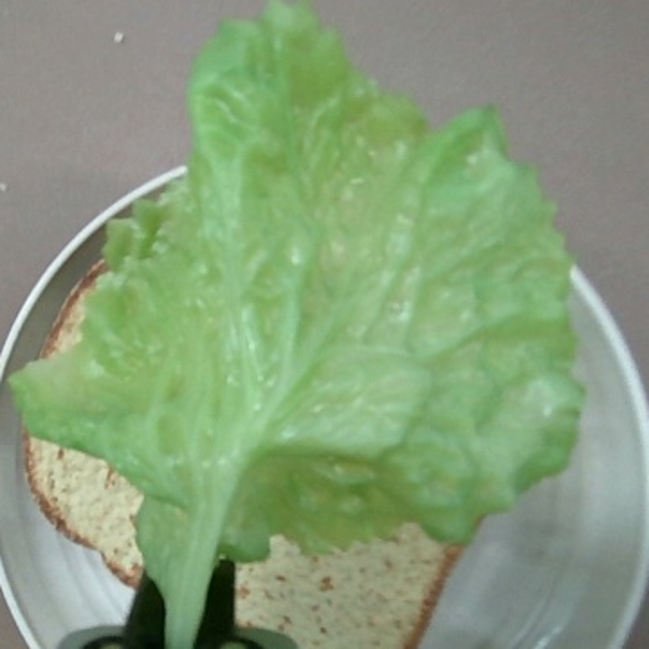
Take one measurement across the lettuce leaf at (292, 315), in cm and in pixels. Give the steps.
True span ≈ 10.6 cm
Opposite edges: (83, 450), (523, 168)
Span in the image = sqrt((523 - 83)^2 + (450 - 168)^2) = 523 px
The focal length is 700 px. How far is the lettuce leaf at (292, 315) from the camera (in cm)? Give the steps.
Distance from the camera = focal length * true span / span in the image = 700 * 10.6 / 523 = 14.2 cm
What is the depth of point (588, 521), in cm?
20.1
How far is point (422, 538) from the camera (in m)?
0.201
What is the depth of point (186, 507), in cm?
13.8
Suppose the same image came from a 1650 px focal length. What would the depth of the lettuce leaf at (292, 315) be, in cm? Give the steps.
Distance from the camera = focal length * true span / span in the image = 1650 * 10.6 / 523 = 33.4 cm
